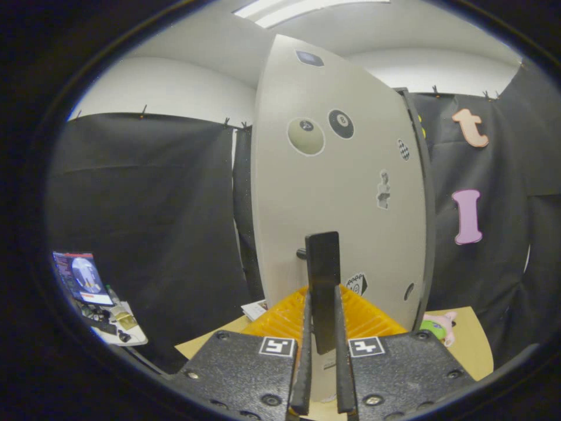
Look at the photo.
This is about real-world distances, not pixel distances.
From point (180, 167) to point (204, 308) it is 0.970 metres.
The estimated depth of point (422, 161) from the camera is 0.299 metres.
Between point (447, 230) and point (225, 210), the object deeper in the scene is point (225, 210).
Looking through the camera, point (467, 200) is about 0.544 metres away.
Seen from the camera, point (204, 308) lies at a depth of 0.955 metres.
